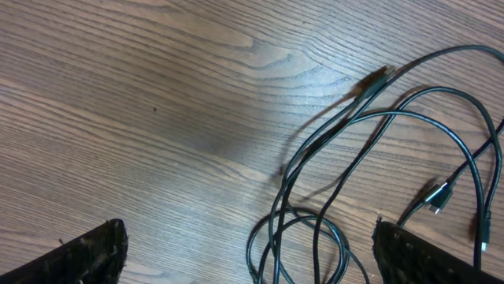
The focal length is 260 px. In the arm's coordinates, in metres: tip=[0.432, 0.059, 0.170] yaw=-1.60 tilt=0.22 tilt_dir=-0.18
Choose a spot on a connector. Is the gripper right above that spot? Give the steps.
Connector: pixel (439, 193)
Spot straight below the gripper: (246, 135)
Error right in the picture: about 0.216 m
Error up in the picture: about -0.066 m
Picture right, in the arm's axes = (cos(yaw), sin(yaw)) = (cos(-1.60), sin(-1.60)) = (-0.029, -1.000)
Picture up, in the arm's axes = (-sin(yaw), cos(yaw)) = (1.000, -0.029)
Move = error right * picture right + error up * picture up = 0.216 * (-0.029, -1.000) + (-0.066) * (1.000, -0.029) = (-0.072, -0.214) m
New position = tip + move = (0.432, 0.059) + (-0.072, -0.214) = (0.360, -0.155) m
Length of the move = sqrt((-0.072)^2 + (-0.214)^2) = 0.226 m
Lined up (within 0.02 m)? 0.226 >= 0.02, so no
